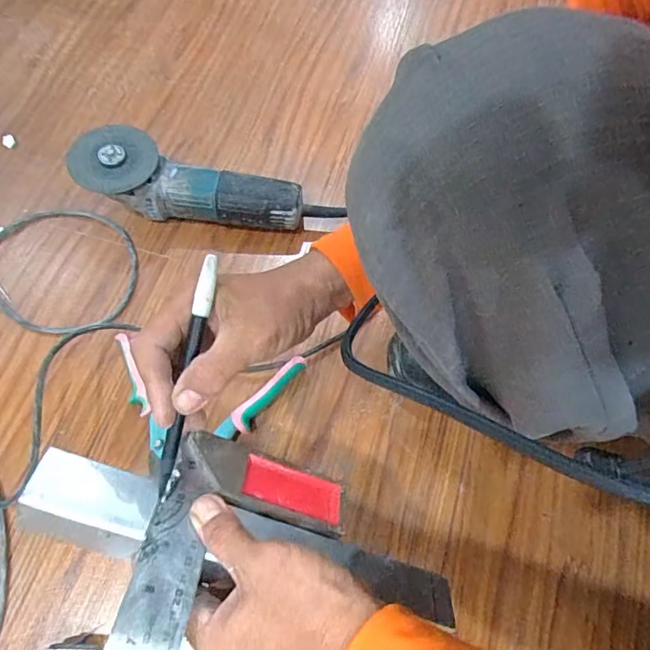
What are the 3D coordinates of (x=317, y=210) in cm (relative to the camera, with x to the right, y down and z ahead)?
(-1.0, -14.1, 61.8)

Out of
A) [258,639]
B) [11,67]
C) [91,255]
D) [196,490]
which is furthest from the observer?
[11,67]

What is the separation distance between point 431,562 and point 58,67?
0.787 m

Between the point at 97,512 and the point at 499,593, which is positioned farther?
the point at 499,593

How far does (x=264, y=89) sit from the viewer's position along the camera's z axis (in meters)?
0.748

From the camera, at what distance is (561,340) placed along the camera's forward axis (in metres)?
0.154

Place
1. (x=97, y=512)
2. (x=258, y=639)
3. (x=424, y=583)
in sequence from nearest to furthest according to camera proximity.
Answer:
1. (x=258, y=639)
2. (x=97, y=512)
3. (x=424, y=583)

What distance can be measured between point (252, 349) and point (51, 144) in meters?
0.580

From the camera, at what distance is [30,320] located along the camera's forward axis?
57.9 centimetres

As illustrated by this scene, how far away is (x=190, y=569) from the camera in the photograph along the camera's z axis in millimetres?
281

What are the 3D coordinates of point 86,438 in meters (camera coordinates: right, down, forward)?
(-0.253, 0.121, 0.532)

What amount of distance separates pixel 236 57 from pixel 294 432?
1.853ft

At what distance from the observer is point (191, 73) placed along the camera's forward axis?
0.761m

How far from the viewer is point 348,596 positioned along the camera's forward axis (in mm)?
262

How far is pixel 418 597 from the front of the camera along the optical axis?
342 mm

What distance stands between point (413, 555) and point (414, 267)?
40.2cm

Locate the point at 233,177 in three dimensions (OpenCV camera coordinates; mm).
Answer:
(-108, -175, 599)

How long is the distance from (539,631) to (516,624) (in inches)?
0.90

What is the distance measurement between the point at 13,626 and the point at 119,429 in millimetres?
195

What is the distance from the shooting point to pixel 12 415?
541mm

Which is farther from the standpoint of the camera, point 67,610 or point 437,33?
point 437,33

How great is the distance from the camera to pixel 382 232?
0.184 m

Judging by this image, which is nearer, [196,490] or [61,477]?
[61,477]
